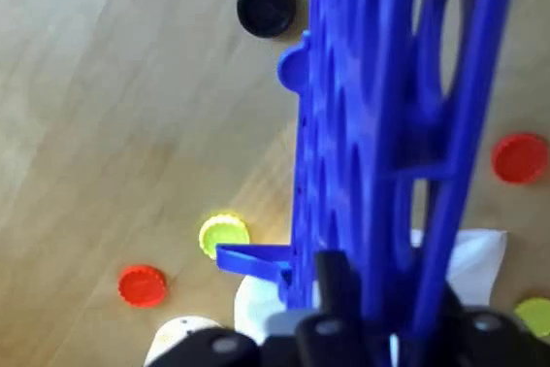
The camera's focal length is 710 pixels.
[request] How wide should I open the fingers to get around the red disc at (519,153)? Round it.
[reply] About 3 cm, judging by the image.
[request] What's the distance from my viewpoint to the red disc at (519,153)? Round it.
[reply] I'd say 41 cm.
